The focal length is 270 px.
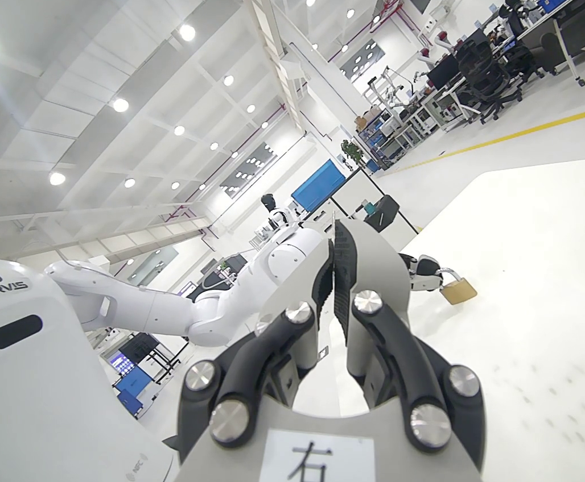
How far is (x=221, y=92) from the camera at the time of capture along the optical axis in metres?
4.743

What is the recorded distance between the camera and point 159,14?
271.7 cm

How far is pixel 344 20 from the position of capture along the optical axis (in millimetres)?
5431

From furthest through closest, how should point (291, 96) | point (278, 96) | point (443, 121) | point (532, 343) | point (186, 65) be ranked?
point (278, 96) > point (291, 96) > point (443, 121) > point (186, 65) > point (532, 343)

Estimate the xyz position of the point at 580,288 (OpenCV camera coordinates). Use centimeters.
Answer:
(31.1, 5.2, 24.9)

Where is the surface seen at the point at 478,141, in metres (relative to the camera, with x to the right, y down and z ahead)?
(2.504, -1.346, 3.325)

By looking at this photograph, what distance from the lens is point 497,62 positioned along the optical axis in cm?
332.3

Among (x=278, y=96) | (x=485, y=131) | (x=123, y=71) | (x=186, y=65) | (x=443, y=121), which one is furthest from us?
(x=278, y=96)

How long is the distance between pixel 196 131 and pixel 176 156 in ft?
2.059

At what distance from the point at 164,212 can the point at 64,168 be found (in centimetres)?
258.8

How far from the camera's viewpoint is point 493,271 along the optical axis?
38.0 cm

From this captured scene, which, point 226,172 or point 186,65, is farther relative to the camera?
point 226,172

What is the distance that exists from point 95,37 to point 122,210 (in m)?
3.300

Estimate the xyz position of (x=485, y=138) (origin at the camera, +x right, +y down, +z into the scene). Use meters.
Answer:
(2.505, -1.333, 3.184)

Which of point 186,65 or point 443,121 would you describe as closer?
point 186,65

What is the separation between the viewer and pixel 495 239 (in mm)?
429

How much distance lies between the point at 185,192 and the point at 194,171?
25.03 inches

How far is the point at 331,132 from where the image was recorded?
19.826 ft

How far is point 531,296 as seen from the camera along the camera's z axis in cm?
29.4

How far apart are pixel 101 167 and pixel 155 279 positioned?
2701 mm

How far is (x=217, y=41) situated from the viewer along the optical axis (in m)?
3.790

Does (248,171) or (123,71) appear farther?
(248,171)

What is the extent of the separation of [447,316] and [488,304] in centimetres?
6.8
